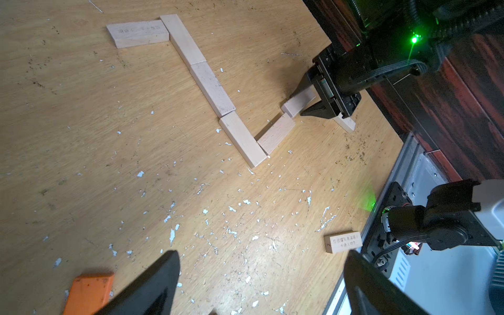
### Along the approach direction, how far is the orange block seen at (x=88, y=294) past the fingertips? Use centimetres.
3.2 cm.

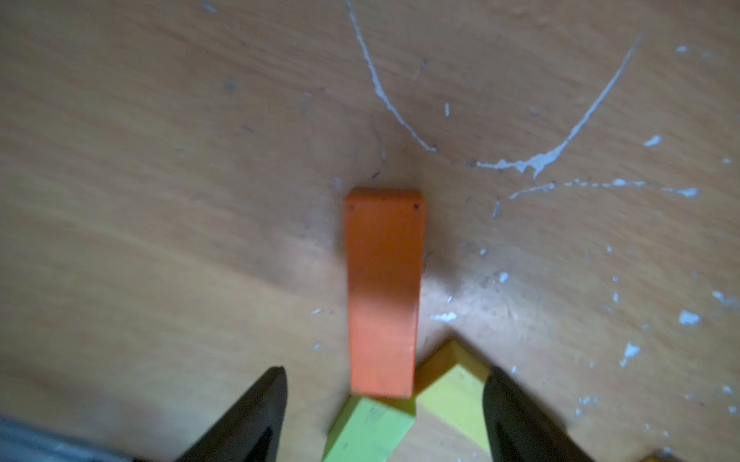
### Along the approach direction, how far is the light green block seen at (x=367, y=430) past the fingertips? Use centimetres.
1.2 cm.

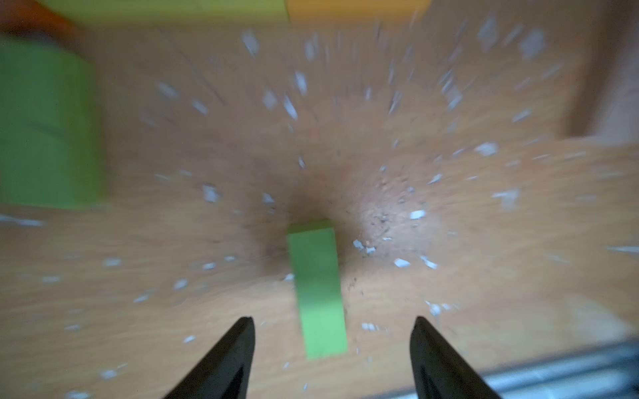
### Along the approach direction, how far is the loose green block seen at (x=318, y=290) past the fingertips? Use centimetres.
2.3 cm.

